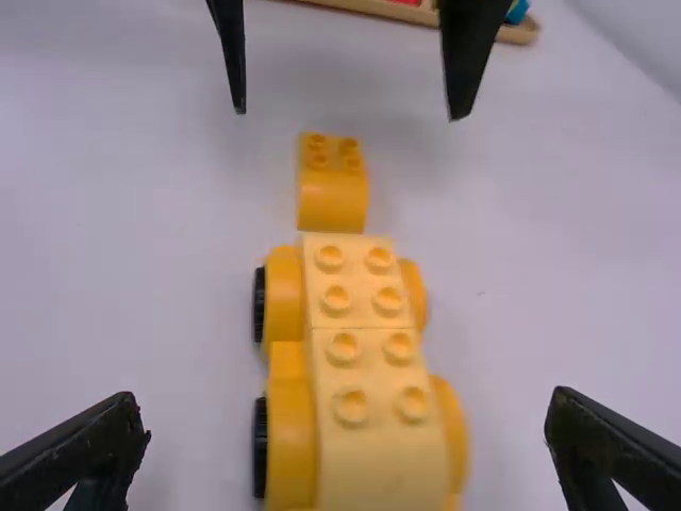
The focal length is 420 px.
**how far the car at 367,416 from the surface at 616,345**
about 14.7 cm

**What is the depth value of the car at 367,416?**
about 10.2 cm

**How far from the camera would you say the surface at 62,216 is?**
about 17.4 cm

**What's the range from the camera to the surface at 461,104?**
about 18.3 cm

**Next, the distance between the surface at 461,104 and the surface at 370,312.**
about 11.2 cm

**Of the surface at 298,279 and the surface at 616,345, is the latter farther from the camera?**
yes

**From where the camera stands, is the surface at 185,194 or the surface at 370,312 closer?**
the surface at 370,312

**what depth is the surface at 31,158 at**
about 19.2 cm

